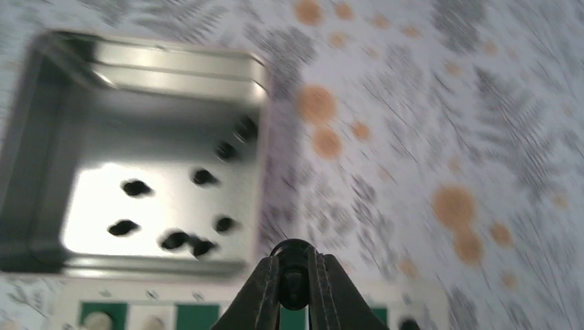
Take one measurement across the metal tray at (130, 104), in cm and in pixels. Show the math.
Physical size ~ 19.5 cm
Edge pixels: (125, 276), (140, 39)
Apparent size = sqrt((140 - 125)**2 + (276 - 39)**2) = 237 px
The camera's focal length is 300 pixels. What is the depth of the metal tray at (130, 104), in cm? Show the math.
Distance from the camera = focal length * physical size / apparent size = 300 * 19.5 / 237 = 24.7 cm
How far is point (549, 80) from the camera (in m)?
0.338
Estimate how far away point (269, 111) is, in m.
0.289
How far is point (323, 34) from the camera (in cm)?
31.3
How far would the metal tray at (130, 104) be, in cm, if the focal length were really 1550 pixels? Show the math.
Distance from the camera = focal length * physical size / apparent size = 1550 * 19.5 / 237 = 127.5 cm
